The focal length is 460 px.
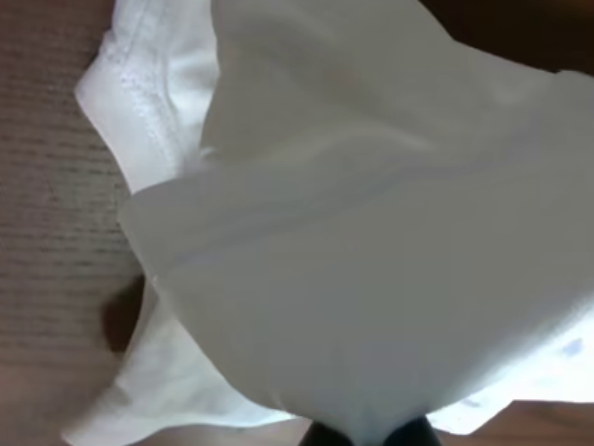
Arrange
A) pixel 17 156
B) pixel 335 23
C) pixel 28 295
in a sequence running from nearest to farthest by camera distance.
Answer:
pixel 335 23
pixel 17 156
pixel 28 295

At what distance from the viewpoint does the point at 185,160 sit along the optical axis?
163mm

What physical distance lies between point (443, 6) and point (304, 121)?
0.238 feet

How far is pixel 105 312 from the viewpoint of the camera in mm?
201

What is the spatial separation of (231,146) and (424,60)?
68mm

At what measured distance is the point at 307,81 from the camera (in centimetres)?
14.6

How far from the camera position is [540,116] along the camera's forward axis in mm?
158

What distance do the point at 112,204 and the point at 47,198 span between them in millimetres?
21

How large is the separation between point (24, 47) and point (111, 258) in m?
0.077

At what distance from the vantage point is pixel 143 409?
0.528 ft

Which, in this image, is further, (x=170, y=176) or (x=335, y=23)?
(x=170, y=176)

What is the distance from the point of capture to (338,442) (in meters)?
0.065

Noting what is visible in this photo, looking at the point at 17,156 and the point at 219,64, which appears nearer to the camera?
the point at 219,64

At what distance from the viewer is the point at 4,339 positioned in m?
0.199

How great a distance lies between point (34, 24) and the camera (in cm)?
15.2

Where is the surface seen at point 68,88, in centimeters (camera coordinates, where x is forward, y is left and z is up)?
(16.1, 7.3, 4.3)

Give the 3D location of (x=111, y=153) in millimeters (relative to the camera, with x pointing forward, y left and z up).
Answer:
(172, 64, 24)

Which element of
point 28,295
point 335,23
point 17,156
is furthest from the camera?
point 28,295

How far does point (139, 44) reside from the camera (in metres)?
0.149

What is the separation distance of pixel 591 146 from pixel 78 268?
0.671 ft

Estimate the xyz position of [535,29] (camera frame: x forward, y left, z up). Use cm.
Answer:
(17.3, -9.5, 7.8)

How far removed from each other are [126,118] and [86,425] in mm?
104

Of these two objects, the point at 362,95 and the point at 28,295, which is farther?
the point at 28,295
